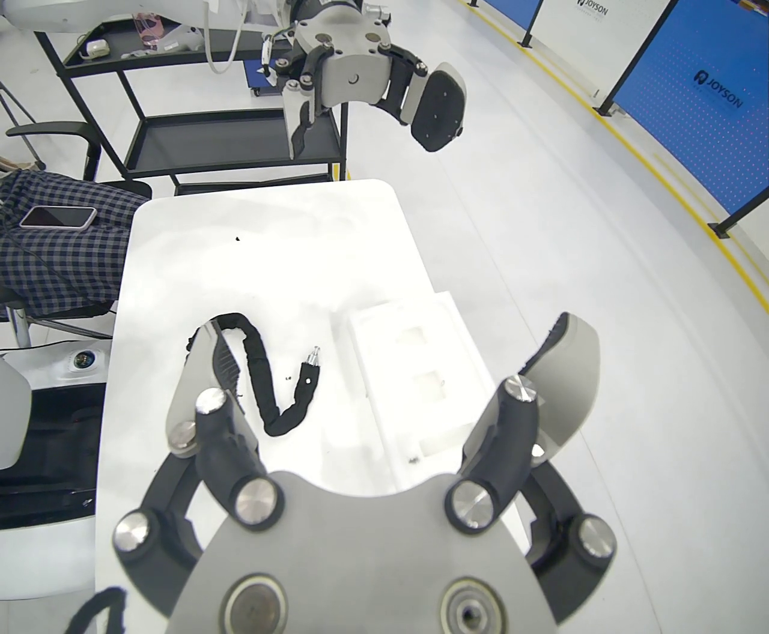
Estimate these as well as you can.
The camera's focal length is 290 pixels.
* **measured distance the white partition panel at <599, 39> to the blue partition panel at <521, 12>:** 1.266 m
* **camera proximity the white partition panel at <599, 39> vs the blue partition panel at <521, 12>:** The white partition panel
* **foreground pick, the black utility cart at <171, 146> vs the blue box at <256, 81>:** The black utility cart
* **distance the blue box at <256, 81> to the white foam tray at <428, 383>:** 2.380 m
